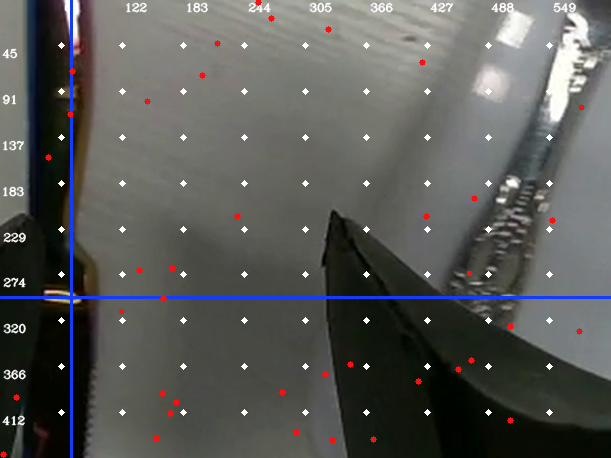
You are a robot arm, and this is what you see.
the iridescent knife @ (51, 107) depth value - 21.8 centimeters
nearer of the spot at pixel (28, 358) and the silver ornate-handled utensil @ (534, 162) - the spot at pixel (28, 358)
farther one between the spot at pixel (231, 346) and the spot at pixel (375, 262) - the spot at pixel (231, 346)
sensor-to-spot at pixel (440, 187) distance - 22.1 centimeters
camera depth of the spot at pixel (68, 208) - 22.5 centimeters
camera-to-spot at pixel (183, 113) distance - 21.9 centimeters
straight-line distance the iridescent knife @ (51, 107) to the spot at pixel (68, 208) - 2.8 centimeters
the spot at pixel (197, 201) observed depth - 22.5 centimeters
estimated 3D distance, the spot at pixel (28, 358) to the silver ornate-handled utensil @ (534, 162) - 14.0 centimeters
